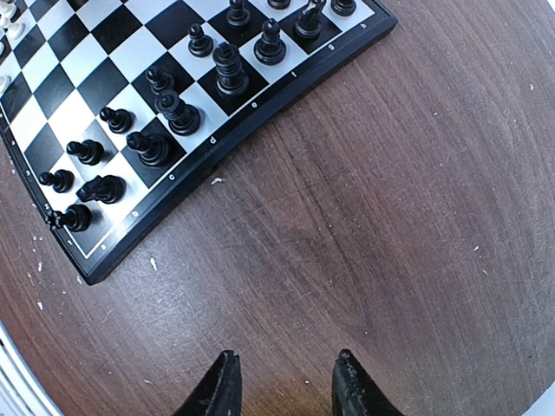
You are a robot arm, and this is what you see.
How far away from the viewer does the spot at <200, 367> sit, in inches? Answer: 7.1 in
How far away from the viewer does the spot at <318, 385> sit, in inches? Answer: 7.3 in
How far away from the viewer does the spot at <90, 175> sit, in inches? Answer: 6.2 in
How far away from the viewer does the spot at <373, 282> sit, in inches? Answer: 7.4 in
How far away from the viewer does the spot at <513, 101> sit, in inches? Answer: 7.7 in
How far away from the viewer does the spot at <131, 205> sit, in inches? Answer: 6.3 in
